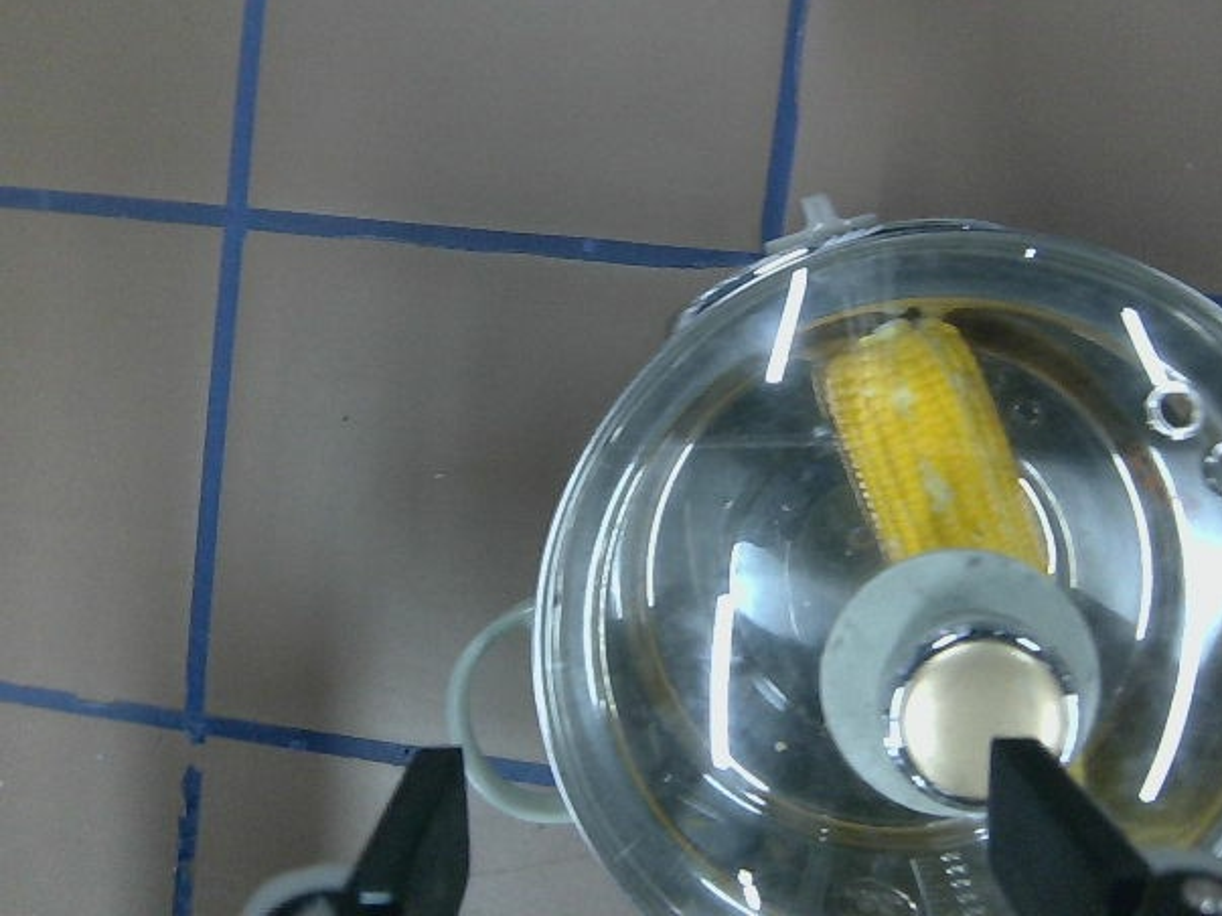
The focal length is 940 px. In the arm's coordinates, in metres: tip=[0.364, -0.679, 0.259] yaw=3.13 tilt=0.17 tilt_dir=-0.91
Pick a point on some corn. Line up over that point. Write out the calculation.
Corn: pixel (906, 400)
Where the gripper would land: (744, 587)
Error right in the image ≈ 0.055 m
Error up in the image ≈ 0.070 m
Image right, in the arm's axes = (cos(yaw), sin(yaw)) = (cos(3.13), sin(3.13)) = (-1.000, 0.012)
Image up, in the arm's axes = (-sin(yaw), cos(yaw)) = (-0.012, -1.000)
Move = error right × image right + error up × image up = 0.055 × (-1.000, 0.012) + 0.070 × (-0.012, -1.000) = (-0.056, -0.069) m
New position = tip + move = (0.364, -0.679) + (-0.056, -0.069) = (0.308, -0.748) m
Length of the move = √((-0.056)² + (-0.069)²) = 0.089 m
Lined up to begin with (within 0.02 m)? 0.089 ≥ 0.02, so no
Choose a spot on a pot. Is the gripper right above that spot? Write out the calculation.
Pot: pixel (943, 489)
Where the gripper would land: (744, 587)
Error right in the image ≈ 0.067 m
Error up in the image ≈ 0.041 m
Image right, in the arm's axes = (cos(yaw), sin(yaw)) = (cos(3.13), sin(3.13)) = (-1.000, 0.012)
Image up, in the arm's axes = (-sin(yaw), cos(yaw)) = (-0.012, -1.000)
Move = error right × image right + error up × image up = 0.067 × (-1.000, 0.012) + 0.041 × (-0.012, -1.000) = (-0.067, -0.040) m
New position = tip + move = (0.364, -0.679) + (-0.067, -0.040) = (0.297, -0.719) m
Length of the move = √((-0.067)² + (-0.040)²) = 0.078 m
Lined up (within 0.02 m)? 0.078 ≥ 0.02, so no
